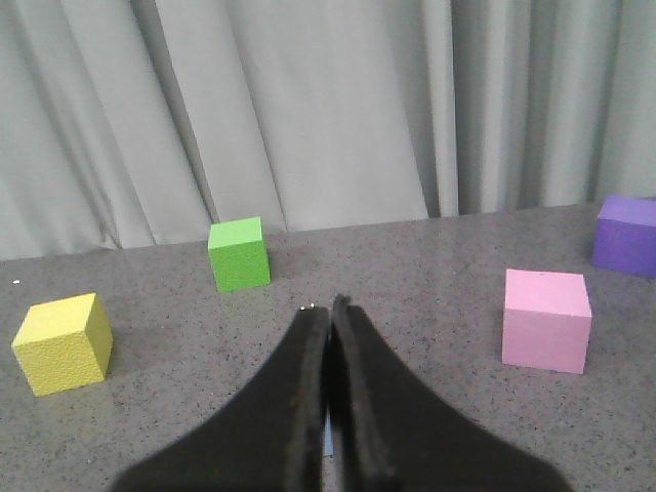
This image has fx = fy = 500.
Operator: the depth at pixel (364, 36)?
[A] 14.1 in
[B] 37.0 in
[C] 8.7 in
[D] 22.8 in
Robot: [D]
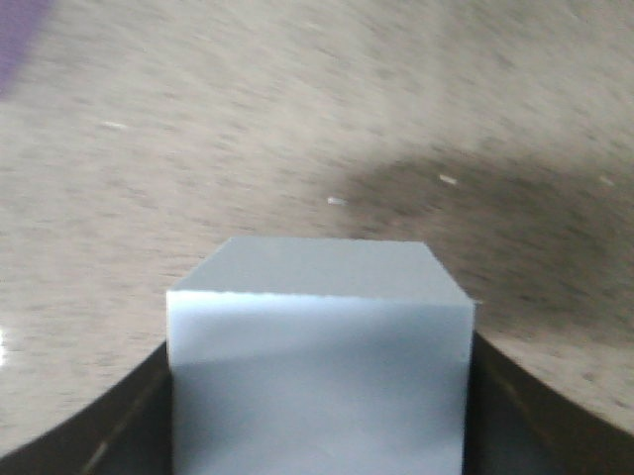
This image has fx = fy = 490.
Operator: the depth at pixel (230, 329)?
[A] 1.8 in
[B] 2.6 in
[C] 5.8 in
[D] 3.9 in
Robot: [D]
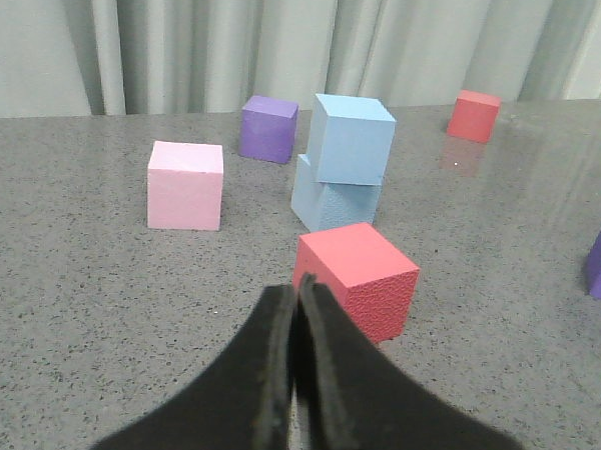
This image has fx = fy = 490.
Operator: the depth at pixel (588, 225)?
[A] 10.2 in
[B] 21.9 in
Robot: [B]
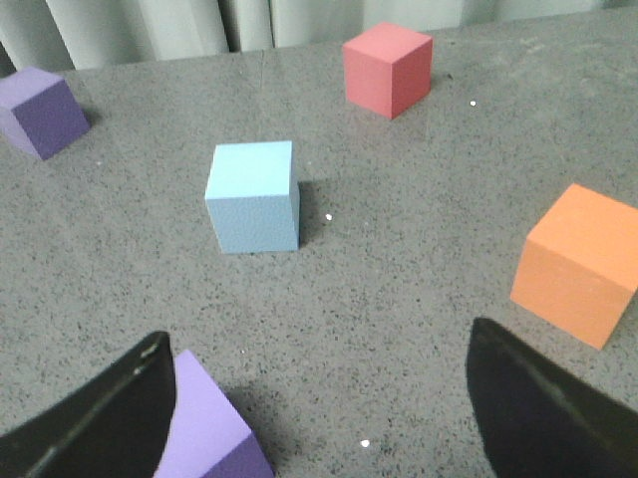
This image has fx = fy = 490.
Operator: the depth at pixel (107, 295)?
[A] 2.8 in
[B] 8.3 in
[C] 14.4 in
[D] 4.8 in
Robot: [C]
